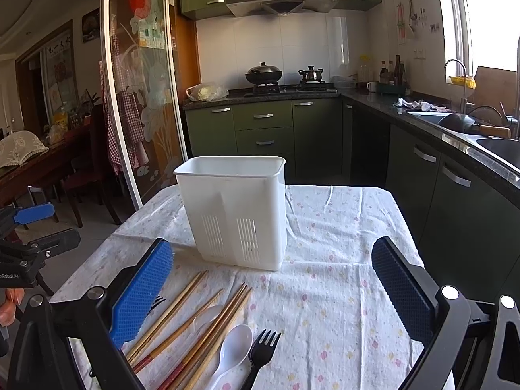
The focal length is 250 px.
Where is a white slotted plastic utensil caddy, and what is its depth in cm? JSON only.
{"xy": [237, 212], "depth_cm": 30.7}
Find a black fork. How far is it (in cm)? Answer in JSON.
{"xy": [255, 362], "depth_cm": 20.5}
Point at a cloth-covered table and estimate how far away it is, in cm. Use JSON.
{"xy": [335, 269], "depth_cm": 32.8}
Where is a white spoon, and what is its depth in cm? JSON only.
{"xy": [228, 356], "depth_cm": 21.6}
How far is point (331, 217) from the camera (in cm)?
45.8
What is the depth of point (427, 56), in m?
1.289
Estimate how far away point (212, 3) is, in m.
1.653
